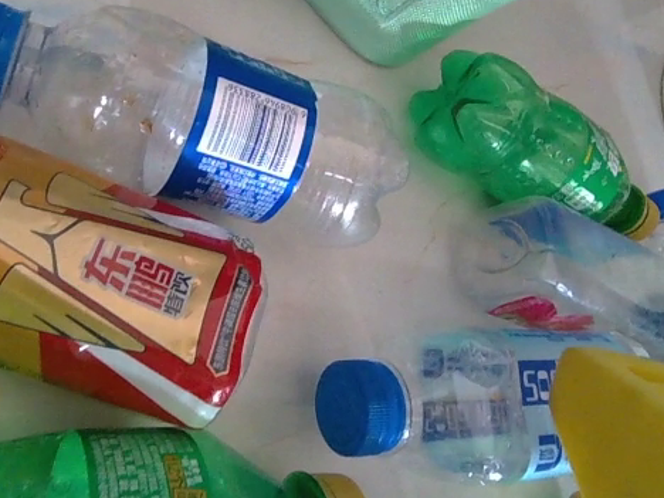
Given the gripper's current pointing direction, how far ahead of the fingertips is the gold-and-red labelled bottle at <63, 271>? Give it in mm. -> 42 mm
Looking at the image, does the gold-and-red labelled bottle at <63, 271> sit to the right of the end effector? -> no
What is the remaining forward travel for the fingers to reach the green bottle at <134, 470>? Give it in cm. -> 2.2 cm
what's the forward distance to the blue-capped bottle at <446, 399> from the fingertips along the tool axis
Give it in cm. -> 7.5 cm
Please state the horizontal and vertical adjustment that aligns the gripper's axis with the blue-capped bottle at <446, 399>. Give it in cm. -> 6.4 cm right; 8.8 cm down
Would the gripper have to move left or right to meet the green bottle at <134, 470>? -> left
